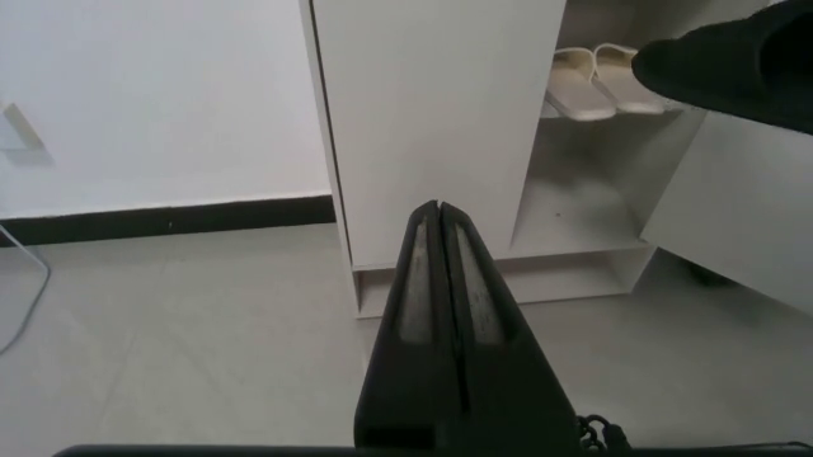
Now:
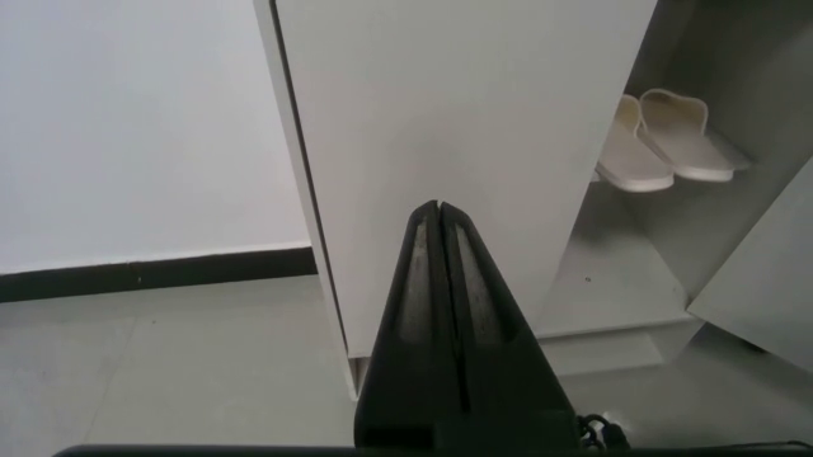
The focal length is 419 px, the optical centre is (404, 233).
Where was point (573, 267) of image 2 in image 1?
[546, 204]
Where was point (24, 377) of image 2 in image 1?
[77, 301]
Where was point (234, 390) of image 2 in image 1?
[257, 310]
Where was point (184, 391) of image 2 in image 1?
[214, 311]
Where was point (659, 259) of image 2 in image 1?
[620, 198]
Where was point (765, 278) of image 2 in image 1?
[694, 197]
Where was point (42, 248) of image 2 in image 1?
[90, 192]
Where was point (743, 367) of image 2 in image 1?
[693, 294]
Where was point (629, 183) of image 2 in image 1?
[578, 113]
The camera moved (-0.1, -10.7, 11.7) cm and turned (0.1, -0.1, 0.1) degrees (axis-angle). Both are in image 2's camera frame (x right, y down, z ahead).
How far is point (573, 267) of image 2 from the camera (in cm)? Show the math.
In image 1: (546, 204)
Lens distortion: small
Without the rotation = (546, 204) rotated by (-0.1, 0.1, -0.1) degrees = (547, 204)
Disparity in y = 204 - 267 = -63 px
Pixels from centre = 204 - 233 = -29 px
Depth = (focal length * move down - pixels from centre * move ahead) / disparity = (419 * (-10.7) - (-29) * 11.7) / (-63) = (-4483.3 - (-339.3)) / (-63) = -4144 / (-63) = 65.8 cm
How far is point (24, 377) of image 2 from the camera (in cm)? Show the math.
In image 1: (77, 301)
Lens distortion: small
Without the rotation = (77, 301) rotated by (-0.1, 0.1, -0.1) degrees = (78, 302)
Disparity in y = 302 - 377 = -75 px
Pixels from centre = 302 - 233 = 69 px
Depth = (focal length * move down - pixels from centre * move ahead) / disparity = (419 * (-10.7) - 69 * 11.7) / (-75) = (-4483.3 - 807.3) / (-75) = -5290.6 / (-75) = 70.5 cm
